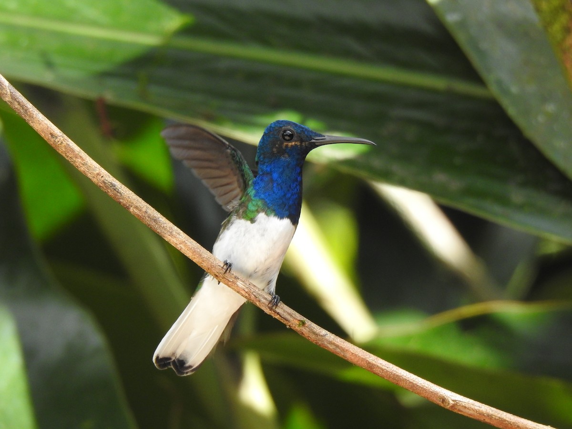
Q: I'd like to know which is nearer the camera: the hummingbird or the spot at (168, 311).
A: The hummingbird.
Q: What's the range from the camera to the spot at (490, 338)?
A: About 37.9 cm.
Q: Give the depth of the spot at (89, 87) relative to the camera.
A: About 35.0 cm.
Q: Where along the depth axis is the spot at (174, 71), counting from the camera?
A: About 37.7 cm.
